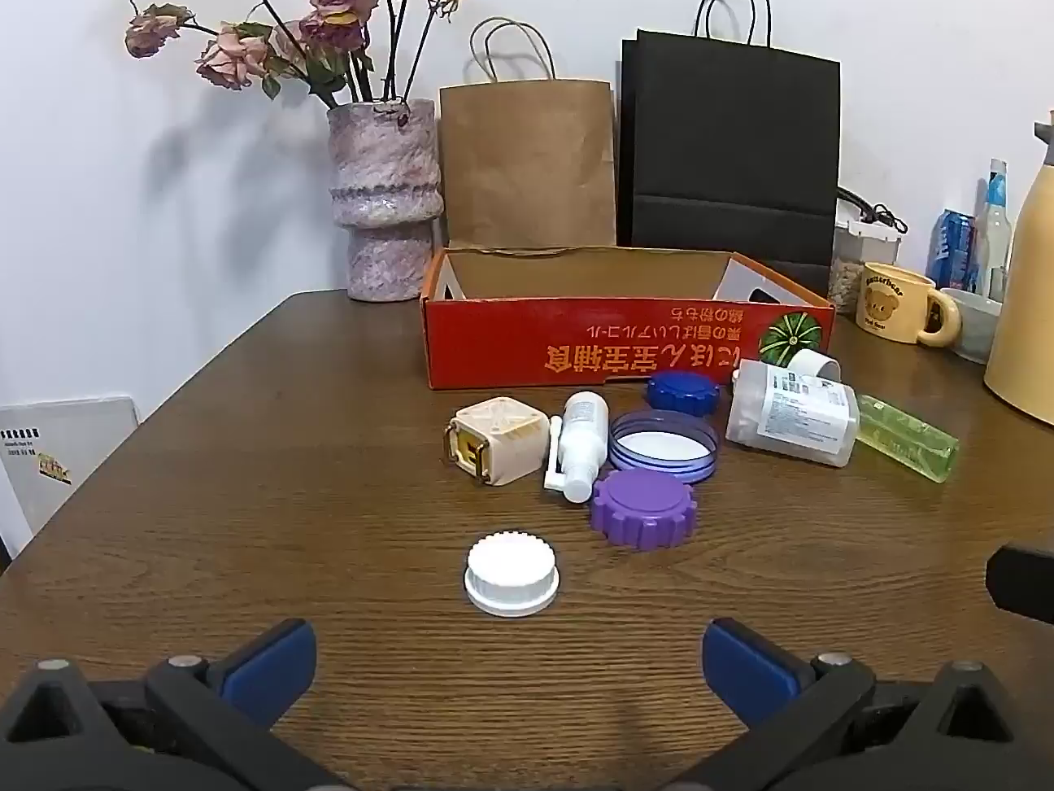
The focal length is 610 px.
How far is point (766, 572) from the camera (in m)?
0.273
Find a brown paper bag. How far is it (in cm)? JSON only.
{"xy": [524, 149], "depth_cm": 65.0}
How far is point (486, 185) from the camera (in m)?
0.677
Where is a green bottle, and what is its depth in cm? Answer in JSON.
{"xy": [900, 435], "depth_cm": 35.0}
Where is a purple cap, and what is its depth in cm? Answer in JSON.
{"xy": [642, 509], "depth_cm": 29.0}
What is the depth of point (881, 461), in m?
0.366
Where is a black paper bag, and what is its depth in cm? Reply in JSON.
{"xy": [728, 134], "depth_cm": 58.6}
